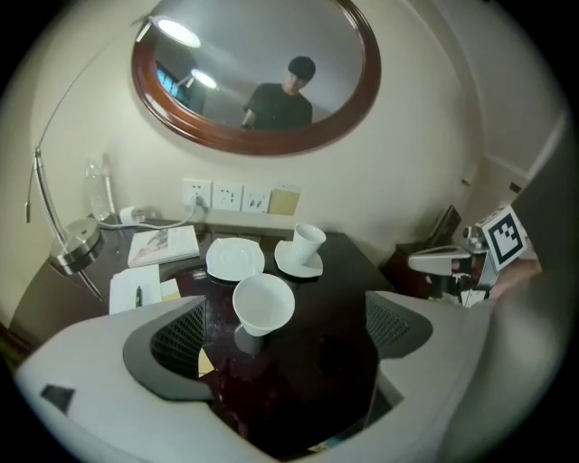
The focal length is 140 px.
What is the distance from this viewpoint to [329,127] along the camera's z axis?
357 mm

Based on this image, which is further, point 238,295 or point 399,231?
point 399,231

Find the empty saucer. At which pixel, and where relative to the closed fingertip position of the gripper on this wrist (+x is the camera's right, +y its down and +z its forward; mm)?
(236, 257), offset (-133, 18, 220)

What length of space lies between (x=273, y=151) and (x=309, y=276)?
0.357 metres

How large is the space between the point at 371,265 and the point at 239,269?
1.512 ft

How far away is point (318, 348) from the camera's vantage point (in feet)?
0.650

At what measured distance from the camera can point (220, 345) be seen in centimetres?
16.5

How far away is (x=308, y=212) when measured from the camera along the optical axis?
1.742 feet

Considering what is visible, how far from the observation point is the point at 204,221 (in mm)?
429

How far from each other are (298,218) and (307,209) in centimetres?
4.8

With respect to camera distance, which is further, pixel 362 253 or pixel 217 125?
pixel 362 253

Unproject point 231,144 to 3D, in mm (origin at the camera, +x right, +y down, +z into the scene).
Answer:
(-147, -228, 317)

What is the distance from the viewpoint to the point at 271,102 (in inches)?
11.47

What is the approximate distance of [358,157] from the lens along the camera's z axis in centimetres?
45.8

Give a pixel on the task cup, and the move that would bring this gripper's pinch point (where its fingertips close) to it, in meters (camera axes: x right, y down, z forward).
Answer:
(263,306), offset (-0.045, 0.073, 0.095)

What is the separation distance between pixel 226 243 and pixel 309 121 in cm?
42.8

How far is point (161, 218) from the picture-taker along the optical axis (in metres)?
0.373

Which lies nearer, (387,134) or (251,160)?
(251,160)

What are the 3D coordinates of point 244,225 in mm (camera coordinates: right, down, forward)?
(-149, -13, 481)
